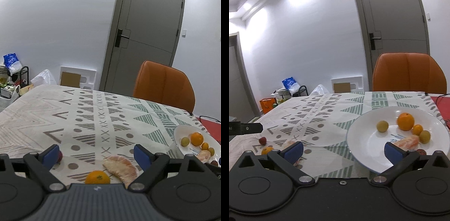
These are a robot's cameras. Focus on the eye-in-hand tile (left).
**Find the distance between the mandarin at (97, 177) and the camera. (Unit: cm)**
18.5

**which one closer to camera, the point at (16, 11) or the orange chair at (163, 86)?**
orange chair at (163, 86)

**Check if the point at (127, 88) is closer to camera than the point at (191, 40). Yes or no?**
no

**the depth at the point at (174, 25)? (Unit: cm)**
143.4

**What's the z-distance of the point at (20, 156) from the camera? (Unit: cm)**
20.3

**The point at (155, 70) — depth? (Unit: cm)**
79.5

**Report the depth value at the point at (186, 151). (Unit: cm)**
32.6

